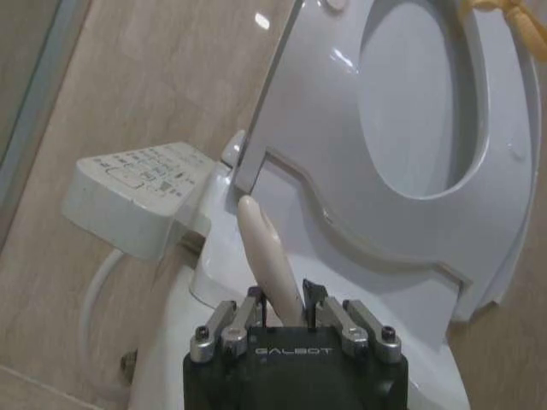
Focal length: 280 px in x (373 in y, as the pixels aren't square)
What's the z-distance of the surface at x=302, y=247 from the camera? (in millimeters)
Depth: 380 millimeters.
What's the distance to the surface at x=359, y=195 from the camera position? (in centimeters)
About 36 centimeters from the camera.
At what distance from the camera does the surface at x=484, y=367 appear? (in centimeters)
57 centimeters or so.
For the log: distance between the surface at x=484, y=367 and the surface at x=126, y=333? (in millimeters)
It comes to 798 millimeters.
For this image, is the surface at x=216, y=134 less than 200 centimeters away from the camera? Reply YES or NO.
YES
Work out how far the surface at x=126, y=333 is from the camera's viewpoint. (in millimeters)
That's 668 millimeters.
